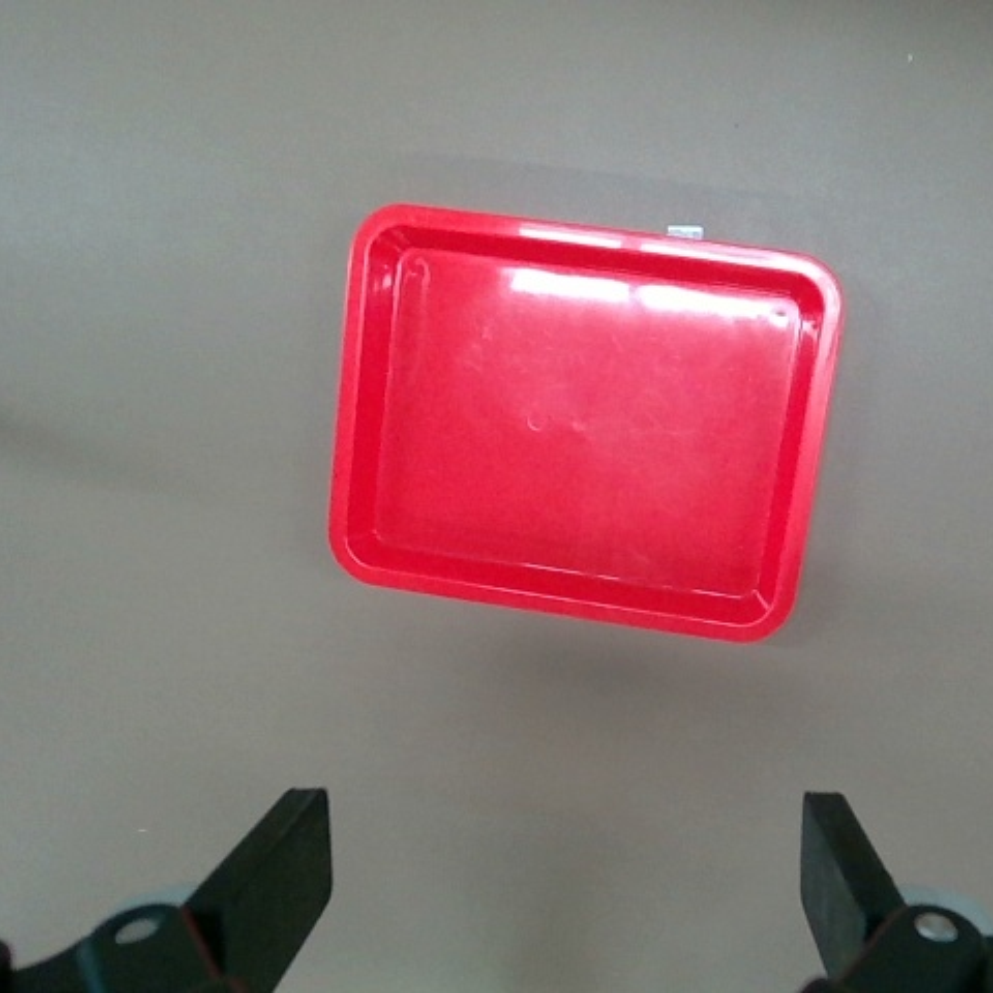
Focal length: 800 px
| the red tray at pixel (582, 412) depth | 571 millimeters |
